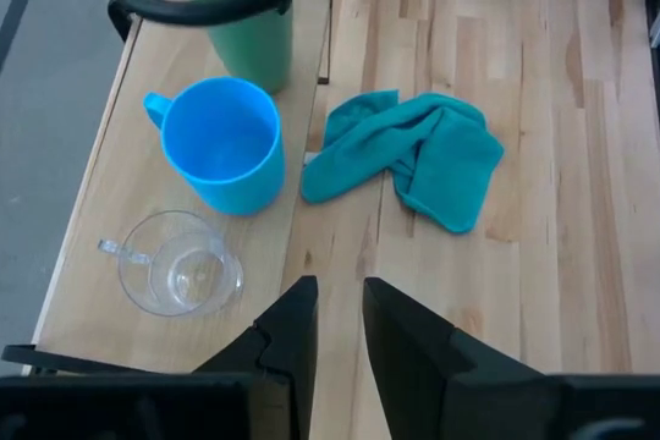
### whats the distance to the blue mug from the gripper fingers
Report lengths in inches. Tell me briefly.
Something like 10.5 in.

